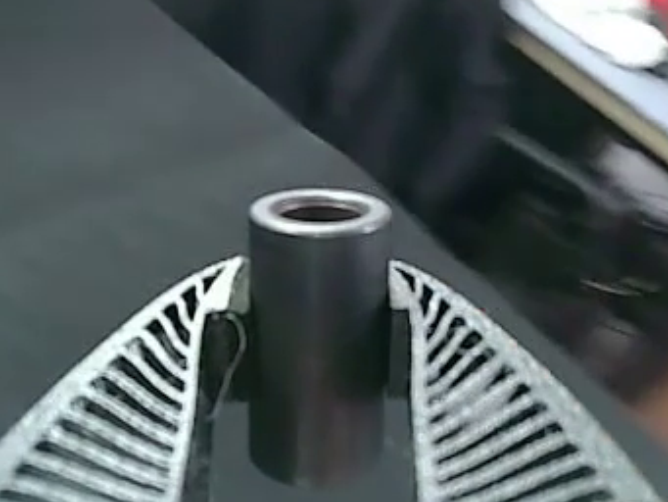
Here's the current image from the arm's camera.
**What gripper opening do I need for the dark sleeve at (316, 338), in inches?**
0.8 inches

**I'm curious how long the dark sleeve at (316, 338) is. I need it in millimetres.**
43 millimetres

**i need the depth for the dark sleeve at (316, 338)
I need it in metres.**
0.123 metres

